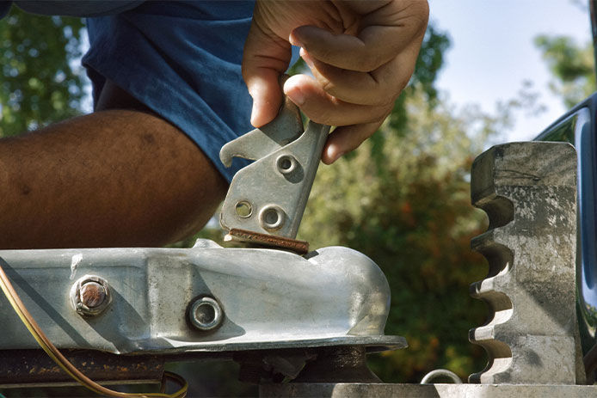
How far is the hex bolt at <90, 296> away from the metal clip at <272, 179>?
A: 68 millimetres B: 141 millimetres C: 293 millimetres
B
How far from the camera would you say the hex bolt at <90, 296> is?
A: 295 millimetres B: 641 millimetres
B
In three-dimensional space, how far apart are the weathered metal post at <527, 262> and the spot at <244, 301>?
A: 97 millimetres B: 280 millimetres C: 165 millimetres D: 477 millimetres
C
